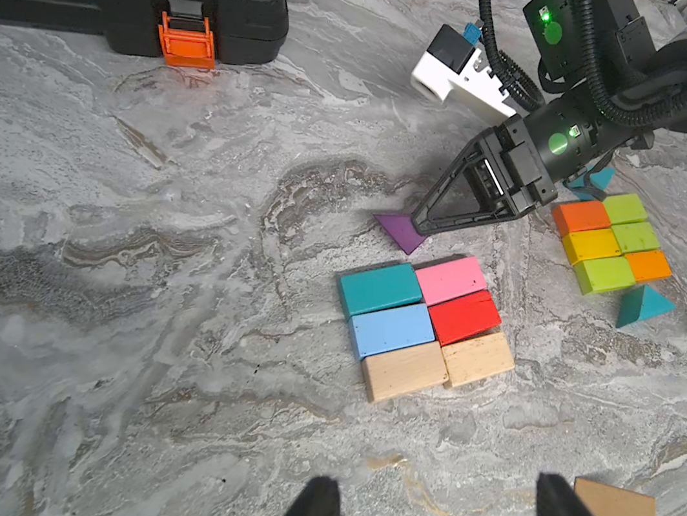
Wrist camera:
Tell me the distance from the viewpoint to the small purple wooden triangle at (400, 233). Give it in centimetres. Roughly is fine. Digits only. 37
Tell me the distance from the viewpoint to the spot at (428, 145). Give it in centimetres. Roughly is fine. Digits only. 41
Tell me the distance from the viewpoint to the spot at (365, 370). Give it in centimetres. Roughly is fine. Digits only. 31
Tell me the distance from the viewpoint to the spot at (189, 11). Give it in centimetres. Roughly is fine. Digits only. 35
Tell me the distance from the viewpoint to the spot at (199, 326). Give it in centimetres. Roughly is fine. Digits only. 32
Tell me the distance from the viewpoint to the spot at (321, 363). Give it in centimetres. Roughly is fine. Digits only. 32
